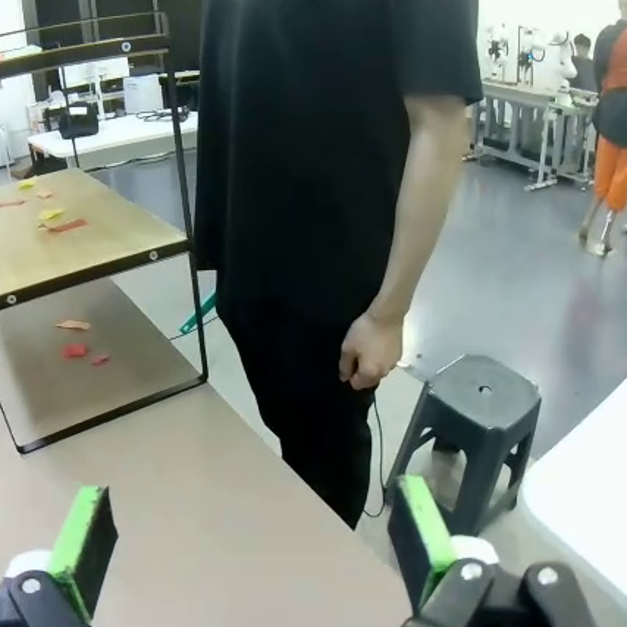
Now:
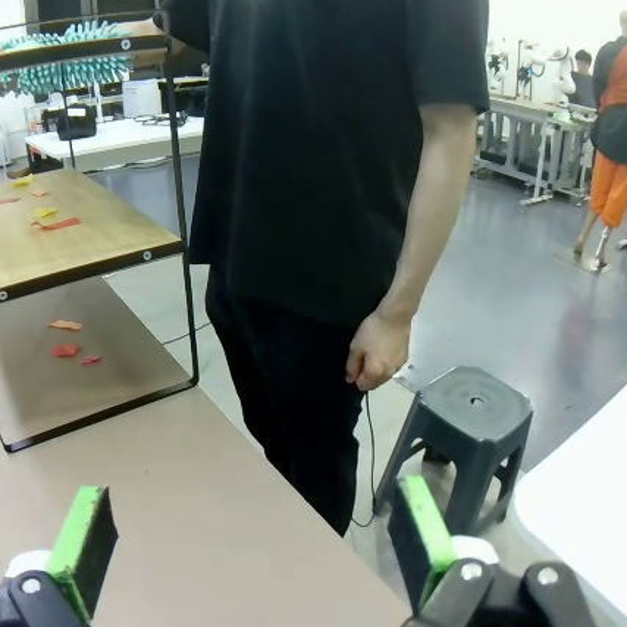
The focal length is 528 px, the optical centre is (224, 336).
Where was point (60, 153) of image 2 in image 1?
[63, 152]
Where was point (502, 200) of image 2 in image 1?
[506, 186]
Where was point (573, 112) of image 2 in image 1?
[574, 96]
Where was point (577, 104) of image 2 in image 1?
[579, 89]
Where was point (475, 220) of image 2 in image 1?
[479, 207]
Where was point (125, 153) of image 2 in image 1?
[128, 150]
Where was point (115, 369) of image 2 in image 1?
[124, 368]
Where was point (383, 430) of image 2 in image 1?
[393, 421]
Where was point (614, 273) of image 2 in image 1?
[620, 257]
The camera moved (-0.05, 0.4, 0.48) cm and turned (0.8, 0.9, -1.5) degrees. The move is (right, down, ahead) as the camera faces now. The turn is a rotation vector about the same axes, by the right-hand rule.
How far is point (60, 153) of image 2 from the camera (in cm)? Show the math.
Match in image 1: (63, 152)
Lens distortion: too large to triangulate
Estimated depth ≈ 172.5 cm
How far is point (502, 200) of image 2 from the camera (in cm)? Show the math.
Match in image 1: (506, 186)
Lens distortion: too large to triangulate
Estimated depth ≈ 368.9 cm
